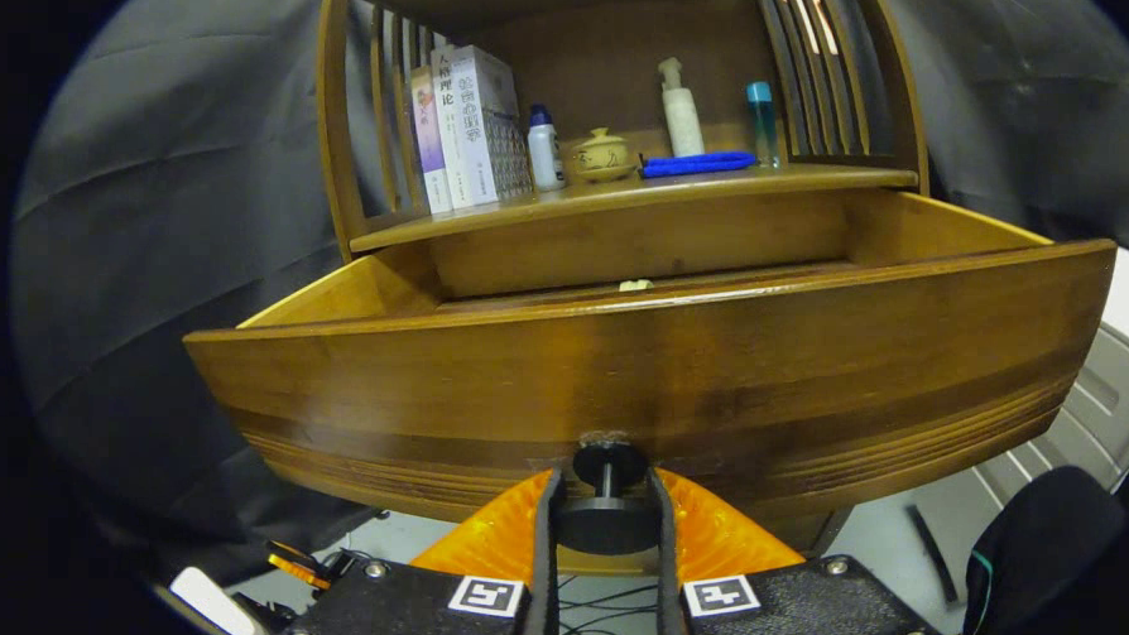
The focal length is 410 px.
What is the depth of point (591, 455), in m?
0.138
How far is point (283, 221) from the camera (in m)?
0.746
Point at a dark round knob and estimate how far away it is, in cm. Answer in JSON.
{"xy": [606, 506], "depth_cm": 11.0}
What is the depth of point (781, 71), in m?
0.510
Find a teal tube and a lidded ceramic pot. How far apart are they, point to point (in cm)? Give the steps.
Teal tube: at (762, 121), depth ≈ 50.1 cm
Lidded ceramic pot: at (603, 157), depth ≈ 51.7 cm
Difference in the image plane ≈ 23.4 cm
Depth difference = 51.7 − 50.1 = 1.6 cm
Total distance = √(difference in the image plane² + depth difference²) = √(23.4² + 1.6²) = 23.5 cm
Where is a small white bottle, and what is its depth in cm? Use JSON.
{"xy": [543, 149], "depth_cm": 51.9}
